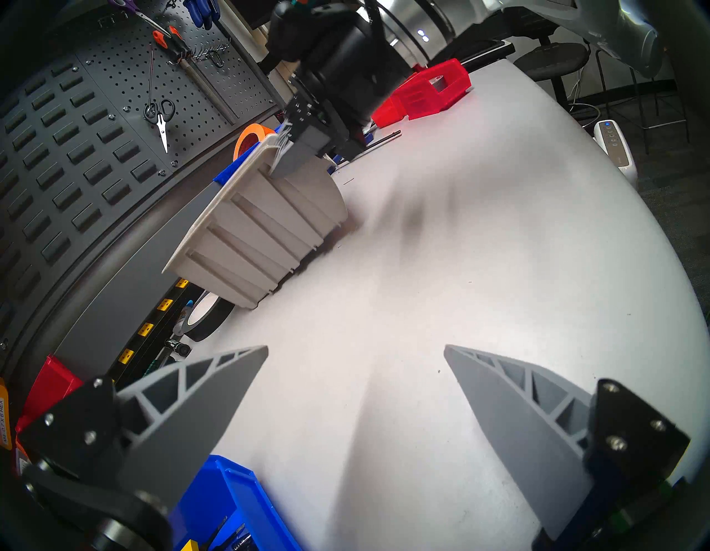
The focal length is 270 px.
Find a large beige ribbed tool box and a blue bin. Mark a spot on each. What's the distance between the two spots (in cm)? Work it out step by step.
Large beige ribbed tool box: pixel (257, 228), depth: about 30.4 cm
Blue bin: pixel (242, 492), depth: about 13.8 cm
Difference in the image plane: about 18.7 cm
Depth difference = 30.4 - 13.8 = 16.6 cm
Distance = sqrt(difference in the image plane^2 + depth difference^2) = sqrt(18.7^2 + 16.6^2) = 25.0 cm
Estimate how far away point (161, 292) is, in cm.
43.4
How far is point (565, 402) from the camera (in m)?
0.060
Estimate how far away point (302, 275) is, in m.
0.358
